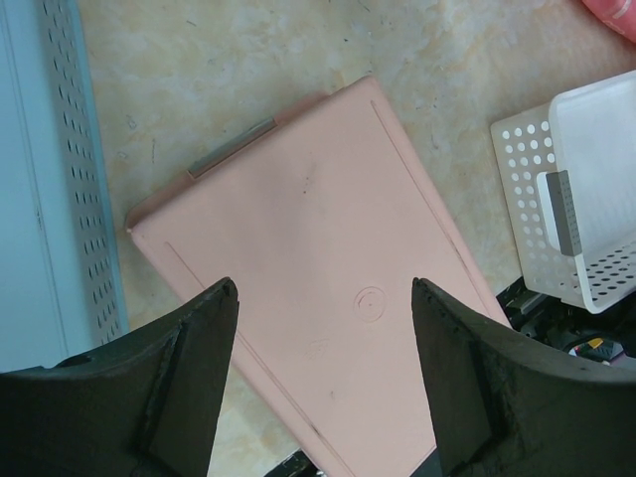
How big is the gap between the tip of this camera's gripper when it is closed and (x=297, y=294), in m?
0.107

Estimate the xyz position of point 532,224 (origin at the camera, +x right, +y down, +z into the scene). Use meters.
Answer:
(0.216, -0.016, 0.398)

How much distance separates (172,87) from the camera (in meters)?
0.297

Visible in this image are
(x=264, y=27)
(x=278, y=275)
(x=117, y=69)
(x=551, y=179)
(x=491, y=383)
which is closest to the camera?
(x=491, y=383)

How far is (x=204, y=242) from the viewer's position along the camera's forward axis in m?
0.231

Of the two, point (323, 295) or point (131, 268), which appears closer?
point (323, 295)

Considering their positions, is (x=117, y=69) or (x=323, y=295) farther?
(x=117, y=69)

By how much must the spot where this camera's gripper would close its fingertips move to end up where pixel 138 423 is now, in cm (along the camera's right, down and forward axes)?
(-3.6, 1.5, -7.7)

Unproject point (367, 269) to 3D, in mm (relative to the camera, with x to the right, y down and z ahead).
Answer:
(31, 21, 272)

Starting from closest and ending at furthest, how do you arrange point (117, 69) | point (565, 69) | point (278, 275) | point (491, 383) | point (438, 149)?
point (491, 383) → point (278, 275) → point (117, 69) → point (438, 149) → point (565, 69)

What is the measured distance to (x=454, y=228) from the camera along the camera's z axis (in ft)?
0.984

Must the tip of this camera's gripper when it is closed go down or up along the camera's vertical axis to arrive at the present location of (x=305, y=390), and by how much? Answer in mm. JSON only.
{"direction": "down", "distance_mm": 82}

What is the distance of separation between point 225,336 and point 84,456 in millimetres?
69

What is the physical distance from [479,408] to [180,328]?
7.2 centimetres

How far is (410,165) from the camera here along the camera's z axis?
283 millimetres

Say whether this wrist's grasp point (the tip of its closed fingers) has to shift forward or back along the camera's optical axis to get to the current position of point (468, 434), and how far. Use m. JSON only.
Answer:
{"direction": "back", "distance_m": 0.059}

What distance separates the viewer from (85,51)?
27.5cm

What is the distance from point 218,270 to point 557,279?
342 mm

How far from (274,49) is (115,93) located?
0.428 feet

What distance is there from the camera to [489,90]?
40.9cm

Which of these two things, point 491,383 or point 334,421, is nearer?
point 491,383

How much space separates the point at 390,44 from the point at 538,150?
17.1cm

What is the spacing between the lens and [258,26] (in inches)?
12.53

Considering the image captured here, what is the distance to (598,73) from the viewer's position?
47.0 centimetres

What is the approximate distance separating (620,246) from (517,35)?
291 mm

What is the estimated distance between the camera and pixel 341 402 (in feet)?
0.882

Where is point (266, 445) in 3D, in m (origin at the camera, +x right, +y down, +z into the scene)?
(-0.049, 0.181, 0.338)
